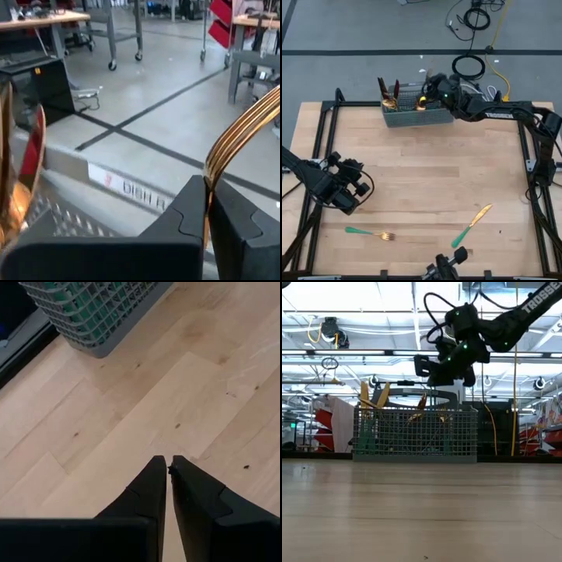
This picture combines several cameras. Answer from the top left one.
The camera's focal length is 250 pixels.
What distance is the spot at (260, 76) from the camera at? (Unit: centimeters) Format: JSON
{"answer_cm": 240}
Given the spot at (131, 31) and the spot at (167, 18), return the one closer to the camera. Format: JSON
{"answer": "spot at (131, 31)"}
The spot at (266, 168) is it farther from camera than the spot at (239, 90)? Format: JSON
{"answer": false}
which is deeper the spot at (252, 166) or the spot at (222, 183)
Format: JSON
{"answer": "spot at (252, 166)"}
